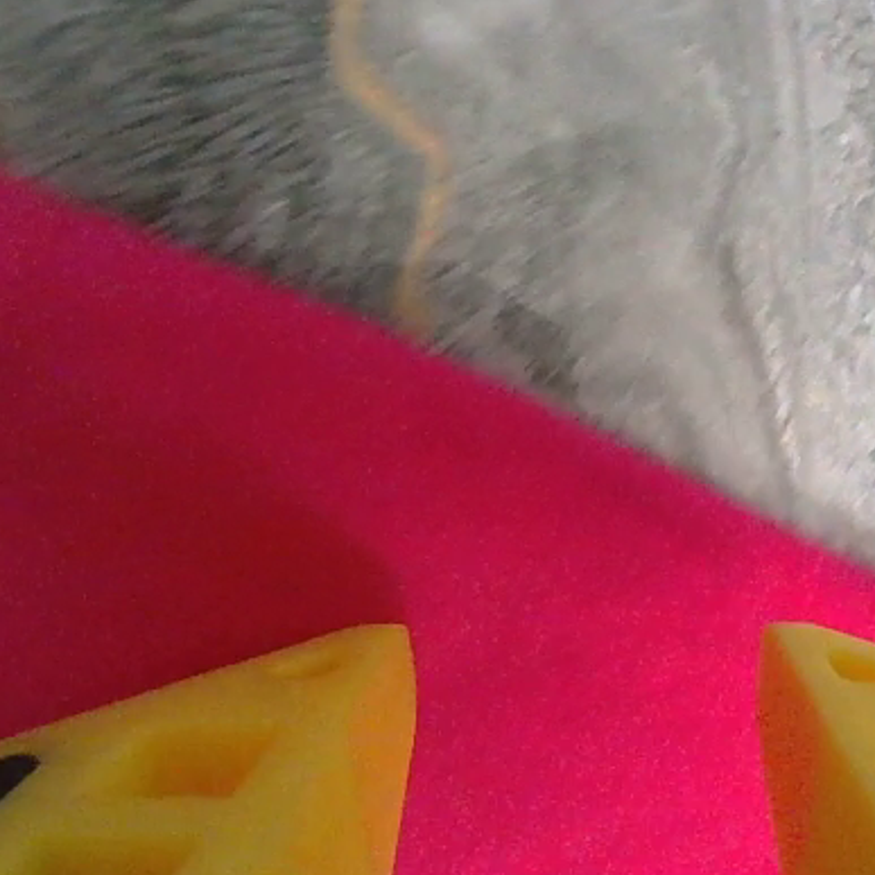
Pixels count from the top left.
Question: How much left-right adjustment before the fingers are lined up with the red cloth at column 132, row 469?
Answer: It's 40 mm to the left.

